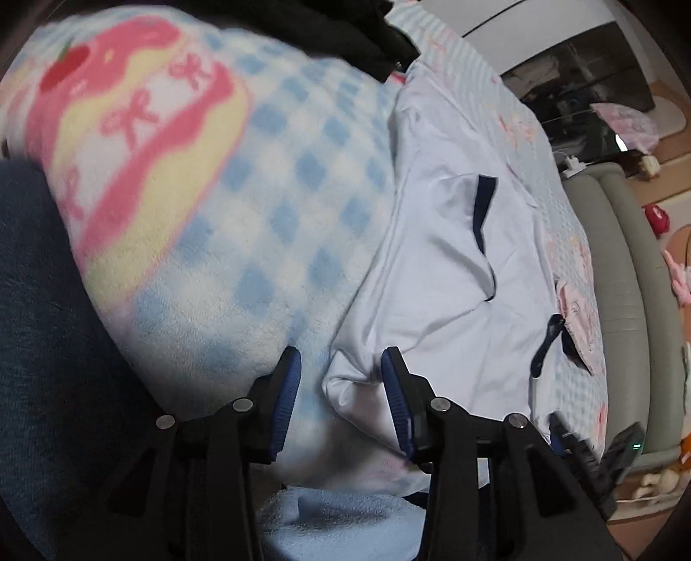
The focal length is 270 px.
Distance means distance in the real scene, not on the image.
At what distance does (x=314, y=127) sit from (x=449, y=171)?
0.159 meters

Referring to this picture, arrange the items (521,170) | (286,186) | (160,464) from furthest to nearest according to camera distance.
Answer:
(521,170)
(286,186)
(160,464)

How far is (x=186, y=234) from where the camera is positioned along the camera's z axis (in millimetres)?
75

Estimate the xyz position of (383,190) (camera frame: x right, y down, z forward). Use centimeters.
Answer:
(2.6, -5.5, 14.5)

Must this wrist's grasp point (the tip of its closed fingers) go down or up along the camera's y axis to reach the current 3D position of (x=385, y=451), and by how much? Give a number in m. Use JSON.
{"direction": "down", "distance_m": 0.051}

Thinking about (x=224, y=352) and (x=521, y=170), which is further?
(x=521, y=170)

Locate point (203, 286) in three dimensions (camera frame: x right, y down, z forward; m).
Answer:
(-0.044, 0.000, 0.079)

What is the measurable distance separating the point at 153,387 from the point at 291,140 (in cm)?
11.3

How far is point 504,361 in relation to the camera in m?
0.196

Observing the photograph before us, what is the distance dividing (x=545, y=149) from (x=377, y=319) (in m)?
1.235

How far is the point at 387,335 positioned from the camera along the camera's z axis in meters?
0.126

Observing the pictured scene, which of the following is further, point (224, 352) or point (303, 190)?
point (303, 190)

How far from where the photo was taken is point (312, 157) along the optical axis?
111mm

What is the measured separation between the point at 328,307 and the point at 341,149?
79mm

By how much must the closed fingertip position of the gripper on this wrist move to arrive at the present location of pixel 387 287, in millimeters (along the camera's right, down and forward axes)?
(25, -34, 4)

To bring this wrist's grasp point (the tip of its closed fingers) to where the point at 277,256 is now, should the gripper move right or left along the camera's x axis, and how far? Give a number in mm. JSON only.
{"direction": "left", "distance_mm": 23}

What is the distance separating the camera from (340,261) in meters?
0.120

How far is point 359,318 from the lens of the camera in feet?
0.381

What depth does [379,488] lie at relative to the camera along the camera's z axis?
11.4cm

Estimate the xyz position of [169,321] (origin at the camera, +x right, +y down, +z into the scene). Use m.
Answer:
(-0.055, 0.012, 0.074)

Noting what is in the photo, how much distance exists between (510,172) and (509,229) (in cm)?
24.2

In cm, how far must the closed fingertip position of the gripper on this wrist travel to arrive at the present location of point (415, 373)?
4.3

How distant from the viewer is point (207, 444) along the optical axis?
0.060m

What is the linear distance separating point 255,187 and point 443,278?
0.123m

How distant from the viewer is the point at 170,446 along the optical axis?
0.053 m

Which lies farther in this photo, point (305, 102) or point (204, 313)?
point (305, 102)

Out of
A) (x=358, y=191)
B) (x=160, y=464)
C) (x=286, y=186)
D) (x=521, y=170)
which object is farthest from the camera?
(x=521, y=170)
